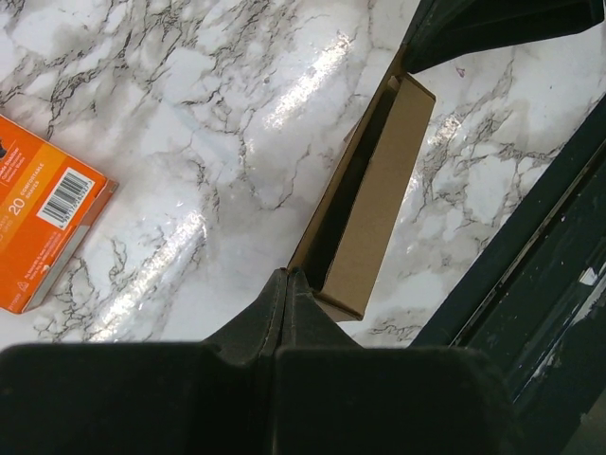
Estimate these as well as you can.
1. Determine whether the orange printed razor box located at (53, 196) is positioned to the right of the gripper in the frame. Answer yes or no.
No.
2. Estimate how much forward motion is left before the fingertips draw even with the orange printed razor box located at (53, 196). (in centimeters) Just the number.
8.0
